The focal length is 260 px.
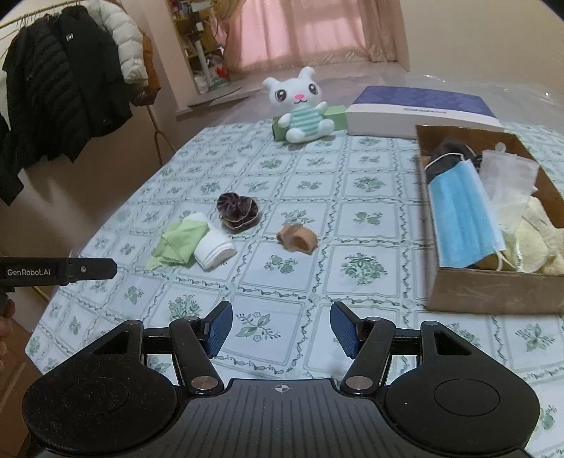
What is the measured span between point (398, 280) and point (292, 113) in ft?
1.408

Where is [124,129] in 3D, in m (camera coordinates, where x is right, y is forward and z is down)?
(-0.917, 1.234, -0.660)

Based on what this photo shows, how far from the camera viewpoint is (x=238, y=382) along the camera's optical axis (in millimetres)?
62

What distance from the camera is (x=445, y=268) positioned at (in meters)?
0.188

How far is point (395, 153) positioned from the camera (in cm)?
45.4

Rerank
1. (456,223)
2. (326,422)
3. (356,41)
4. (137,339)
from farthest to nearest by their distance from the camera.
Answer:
1. (356,41)
2. (456,223)
3. (137,339)
4. (326,422)

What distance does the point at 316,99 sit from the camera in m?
0.519

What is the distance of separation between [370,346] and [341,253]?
0.769ft

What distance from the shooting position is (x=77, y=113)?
643 mm

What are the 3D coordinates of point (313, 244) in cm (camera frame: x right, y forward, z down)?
(3.8, 31.8, 0.2)

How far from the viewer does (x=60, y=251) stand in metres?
1.026

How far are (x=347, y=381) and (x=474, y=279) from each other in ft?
0.619

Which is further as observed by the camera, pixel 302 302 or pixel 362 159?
pixel 362 159

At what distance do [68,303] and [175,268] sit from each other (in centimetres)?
24.0

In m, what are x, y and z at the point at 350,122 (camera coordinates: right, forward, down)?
(0.151, 0.526, -0.267)

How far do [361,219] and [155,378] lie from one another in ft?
1.067

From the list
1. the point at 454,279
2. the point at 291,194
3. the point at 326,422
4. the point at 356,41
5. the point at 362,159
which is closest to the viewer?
the point at 326,422

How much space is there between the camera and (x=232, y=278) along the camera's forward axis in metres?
0.318

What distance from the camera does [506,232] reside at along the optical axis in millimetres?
198

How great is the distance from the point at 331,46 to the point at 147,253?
2014 mm

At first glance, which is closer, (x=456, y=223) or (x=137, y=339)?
(x=137, y=339)

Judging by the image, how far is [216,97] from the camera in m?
1.432
